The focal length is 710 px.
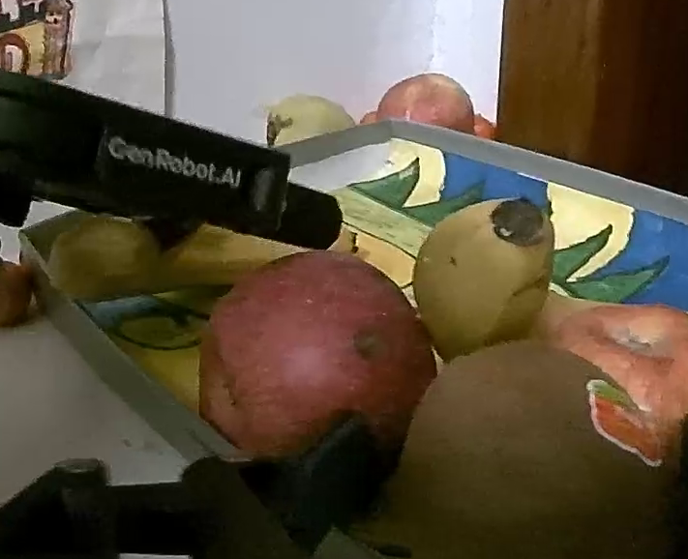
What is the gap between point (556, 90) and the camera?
465 mm

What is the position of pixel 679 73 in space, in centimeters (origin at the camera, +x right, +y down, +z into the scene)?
(26.0, -16.4, 51.3)

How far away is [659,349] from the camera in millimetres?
172

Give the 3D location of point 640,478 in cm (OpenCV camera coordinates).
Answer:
(4.9, 3.5, 11.3)

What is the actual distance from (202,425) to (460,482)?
0.10 meters

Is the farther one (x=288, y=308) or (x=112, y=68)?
(x=112, y=68)

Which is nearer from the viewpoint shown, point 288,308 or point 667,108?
point 288,308

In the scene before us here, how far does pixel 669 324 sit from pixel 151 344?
0.20m

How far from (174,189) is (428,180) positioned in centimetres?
30.2

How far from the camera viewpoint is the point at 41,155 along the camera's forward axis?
13.3cm

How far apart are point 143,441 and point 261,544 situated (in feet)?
0.59

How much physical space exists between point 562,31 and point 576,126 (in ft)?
0.21

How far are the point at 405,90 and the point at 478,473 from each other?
0.39 m

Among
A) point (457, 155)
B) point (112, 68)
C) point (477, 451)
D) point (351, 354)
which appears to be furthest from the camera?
point (457, 155)

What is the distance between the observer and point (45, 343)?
0.991 feet

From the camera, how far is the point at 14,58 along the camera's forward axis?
0.35 meters

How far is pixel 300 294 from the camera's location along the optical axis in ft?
0.61

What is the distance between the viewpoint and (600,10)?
42.2 cm

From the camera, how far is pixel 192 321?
12.06 inches

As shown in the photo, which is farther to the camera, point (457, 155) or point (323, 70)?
point (323, 70)

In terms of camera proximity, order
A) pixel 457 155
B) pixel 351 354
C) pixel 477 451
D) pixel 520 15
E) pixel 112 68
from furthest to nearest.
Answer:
1. pixel 520 15
2. pixel 457 155
3. pixel 112 68
4. pixel 351 354
5. pixel 477 451

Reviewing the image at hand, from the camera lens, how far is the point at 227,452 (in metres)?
0.18

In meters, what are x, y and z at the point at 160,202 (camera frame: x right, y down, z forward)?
(-0.039, -0.016, 0.149)
